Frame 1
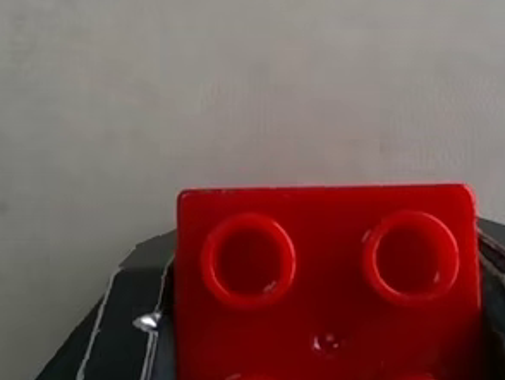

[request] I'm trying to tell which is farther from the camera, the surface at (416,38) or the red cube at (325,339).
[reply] The surface at (416,38).
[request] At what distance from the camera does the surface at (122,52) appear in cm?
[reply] The depth is 11.0cm.
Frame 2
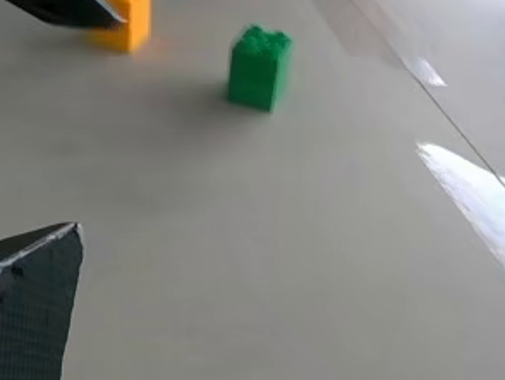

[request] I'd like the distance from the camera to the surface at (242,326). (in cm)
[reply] Close to 27.5cm.
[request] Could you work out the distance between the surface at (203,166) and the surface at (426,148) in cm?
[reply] It's about 13.1cm.
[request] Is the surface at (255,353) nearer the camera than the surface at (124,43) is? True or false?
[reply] true
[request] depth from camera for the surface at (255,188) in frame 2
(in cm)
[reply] Depth: 34.5cm.
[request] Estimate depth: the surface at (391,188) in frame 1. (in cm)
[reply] 7.3cm.
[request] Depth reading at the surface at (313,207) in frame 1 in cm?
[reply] Estimated at 7.3cm.
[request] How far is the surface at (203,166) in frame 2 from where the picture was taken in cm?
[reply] About 35.6cm.
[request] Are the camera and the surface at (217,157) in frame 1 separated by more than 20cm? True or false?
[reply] false
